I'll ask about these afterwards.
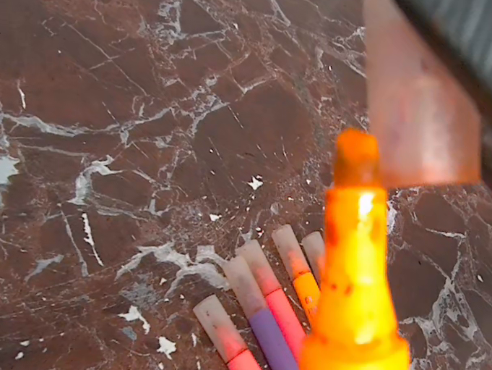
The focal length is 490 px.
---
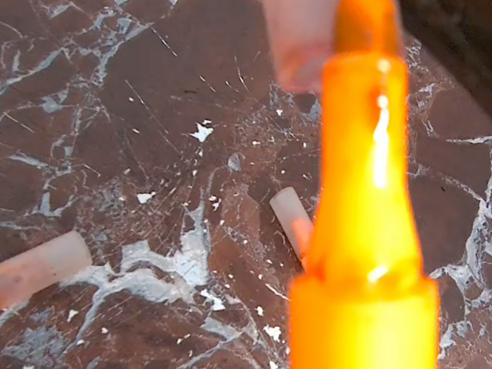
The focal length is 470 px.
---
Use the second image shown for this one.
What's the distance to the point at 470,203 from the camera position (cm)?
31.0 centimetres or so.
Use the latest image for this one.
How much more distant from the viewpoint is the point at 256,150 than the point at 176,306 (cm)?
5.7 centimetres farther.
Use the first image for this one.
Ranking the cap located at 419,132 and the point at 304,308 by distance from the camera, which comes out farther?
The point at 304,308 is further away.
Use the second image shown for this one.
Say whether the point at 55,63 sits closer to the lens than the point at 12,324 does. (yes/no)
no
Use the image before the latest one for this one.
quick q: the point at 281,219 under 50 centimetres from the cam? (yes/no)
yes
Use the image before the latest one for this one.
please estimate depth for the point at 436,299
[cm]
About 39.4 centimetres from the camera.
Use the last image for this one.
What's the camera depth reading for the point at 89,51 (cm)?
Looks like 28.6 centimetres.
